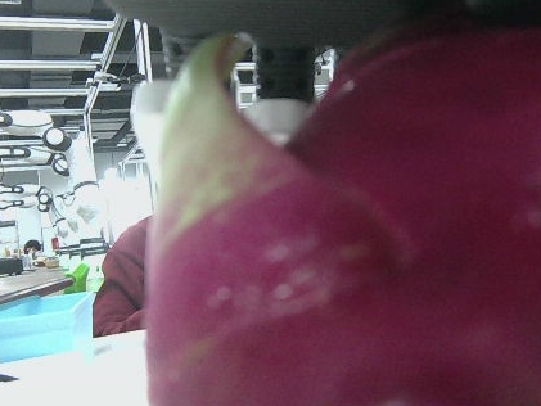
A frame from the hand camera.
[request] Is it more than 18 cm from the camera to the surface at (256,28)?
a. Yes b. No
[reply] b
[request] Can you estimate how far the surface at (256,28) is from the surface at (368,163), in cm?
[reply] 3.0 cm
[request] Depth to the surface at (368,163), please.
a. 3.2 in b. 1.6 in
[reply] a
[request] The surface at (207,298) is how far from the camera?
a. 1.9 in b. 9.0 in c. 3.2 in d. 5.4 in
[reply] c
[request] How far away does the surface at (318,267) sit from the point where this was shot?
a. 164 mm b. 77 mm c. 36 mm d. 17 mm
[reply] b
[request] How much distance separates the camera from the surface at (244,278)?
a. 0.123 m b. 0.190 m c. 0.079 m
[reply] c
